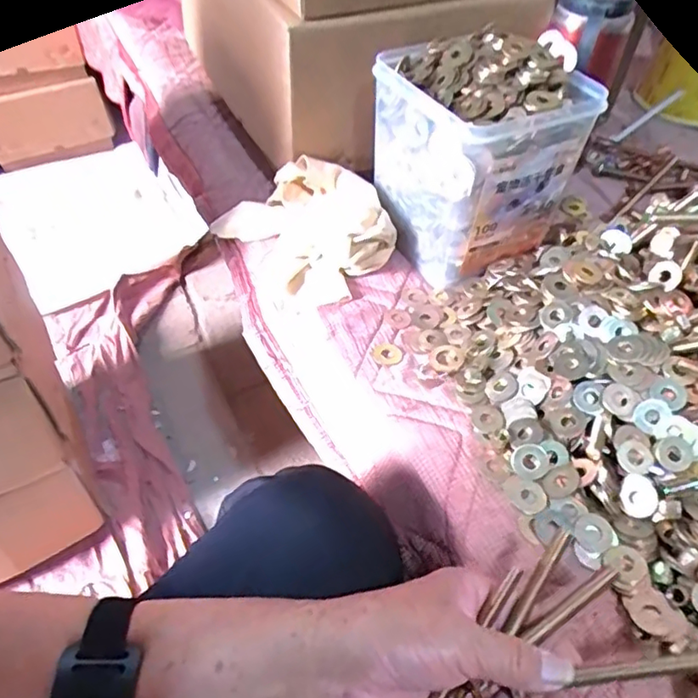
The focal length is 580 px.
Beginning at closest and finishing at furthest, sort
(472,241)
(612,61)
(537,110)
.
(537,110)
(472,241)
(612,61)

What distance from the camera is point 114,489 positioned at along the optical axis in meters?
0.887

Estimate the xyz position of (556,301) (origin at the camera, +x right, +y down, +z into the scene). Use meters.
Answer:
(0.167, -0.038, 0.468)

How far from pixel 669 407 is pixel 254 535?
30.3 centimetres

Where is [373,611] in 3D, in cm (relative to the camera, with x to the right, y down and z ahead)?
(1.2, 13.2, 29.1)

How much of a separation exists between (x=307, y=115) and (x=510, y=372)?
0.960 feet

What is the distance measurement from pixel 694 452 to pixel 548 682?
20.2cm

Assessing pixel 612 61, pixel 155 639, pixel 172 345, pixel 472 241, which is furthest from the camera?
pixel 172 345

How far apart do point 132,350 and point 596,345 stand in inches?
32.08

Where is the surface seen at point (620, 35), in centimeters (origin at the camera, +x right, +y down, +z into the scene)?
(26.2, -30.4, 56.1)

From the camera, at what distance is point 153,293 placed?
43.67 inches

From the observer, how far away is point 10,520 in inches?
28.49

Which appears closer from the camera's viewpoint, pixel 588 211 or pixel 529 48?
pixel 529 48

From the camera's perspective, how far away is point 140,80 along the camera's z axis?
2.672 ft

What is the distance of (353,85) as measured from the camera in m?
0.541

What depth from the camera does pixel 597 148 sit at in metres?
0.685

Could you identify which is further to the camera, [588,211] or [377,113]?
[588,211]

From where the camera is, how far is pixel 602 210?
0.628 m

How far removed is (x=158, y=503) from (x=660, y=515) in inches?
26.87

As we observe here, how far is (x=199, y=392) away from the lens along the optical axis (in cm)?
100.6

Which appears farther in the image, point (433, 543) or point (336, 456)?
point (336, 456)

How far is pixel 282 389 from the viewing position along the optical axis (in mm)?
525

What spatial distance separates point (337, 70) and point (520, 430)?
0.350 m
